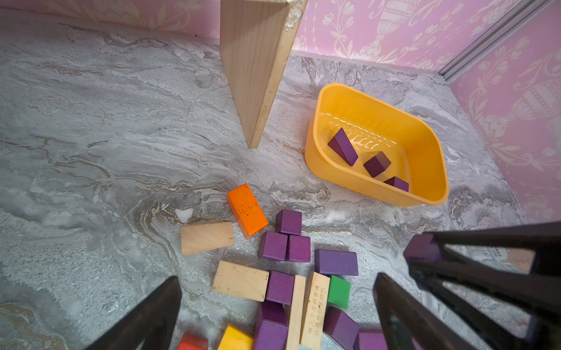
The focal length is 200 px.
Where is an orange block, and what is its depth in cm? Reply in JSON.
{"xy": [252, 220], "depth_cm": 25.1}
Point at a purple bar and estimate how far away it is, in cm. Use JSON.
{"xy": [271, 325], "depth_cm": 20.8}
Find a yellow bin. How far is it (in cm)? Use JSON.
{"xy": [378, 127], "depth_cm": 39.6}
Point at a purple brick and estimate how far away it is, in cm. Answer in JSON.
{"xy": [339, 142], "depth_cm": 35.0}
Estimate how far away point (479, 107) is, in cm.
58.3
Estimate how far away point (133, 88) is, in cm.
30.6
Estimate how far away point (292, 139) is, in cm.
35.3
